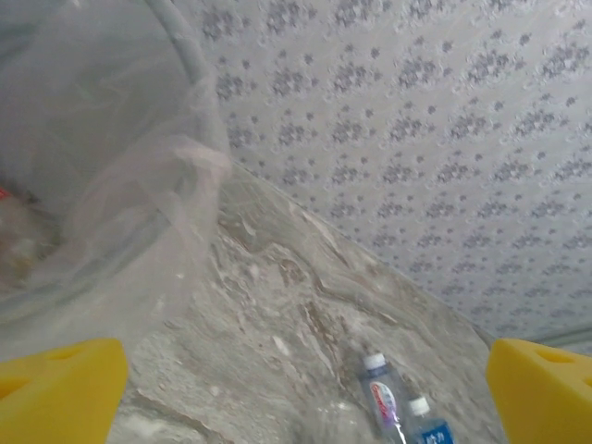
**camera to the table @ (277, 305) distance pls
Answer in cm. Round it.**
approximately 53 centimetres

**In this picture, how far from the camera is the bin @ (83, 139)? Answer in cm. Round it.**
approximately 28 centimetres

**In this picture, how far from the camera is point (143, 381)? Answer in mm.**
approximately 373 millimetres

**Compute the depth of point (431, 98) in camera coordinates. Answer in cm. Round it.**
approximately 50 centimetres

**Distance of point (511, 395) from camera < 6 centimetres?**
nope

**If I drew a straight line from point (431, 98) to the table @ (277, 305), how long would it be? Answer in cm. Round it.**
approximately 36 centimetres

